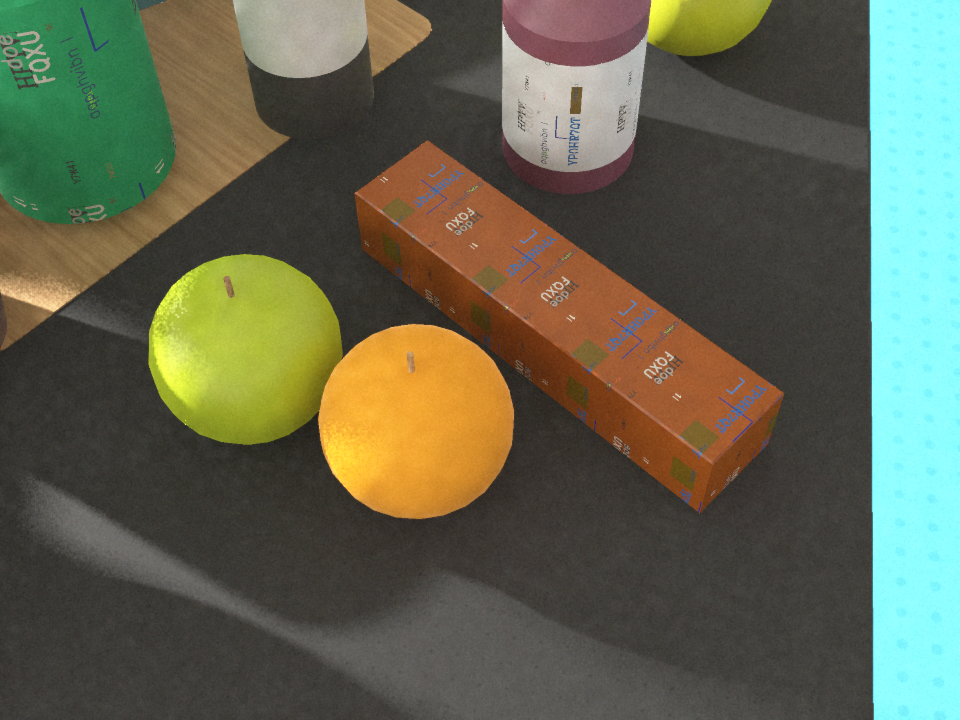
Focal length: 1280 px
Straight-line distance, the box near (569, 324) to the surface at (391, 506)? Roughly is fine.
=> 10 centimetres
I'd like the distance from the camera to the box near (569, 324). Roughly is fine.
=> 52 centimetres
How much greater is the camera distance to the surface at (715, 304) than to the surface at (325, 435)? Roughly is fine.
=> 9 centimetres
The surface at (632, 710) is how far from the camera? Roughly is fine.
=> 46 centimetres
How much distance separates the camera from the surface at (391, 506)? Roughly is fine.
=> 48 centimetres
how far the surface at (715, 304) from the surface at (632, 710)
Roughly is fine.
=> 19 centimetres
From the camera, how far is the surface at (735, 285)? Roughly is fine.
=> 58 centimetres
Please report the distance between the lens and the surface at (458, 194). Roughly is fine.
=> 56 centimetres
